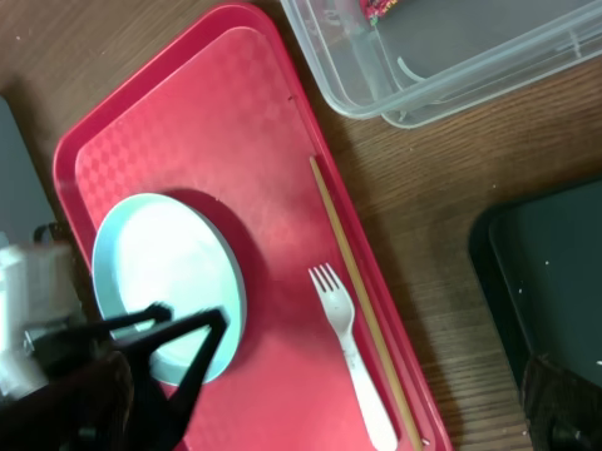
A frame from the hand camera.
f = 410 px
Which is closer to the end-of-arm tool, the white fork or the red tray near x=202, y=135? the white fork
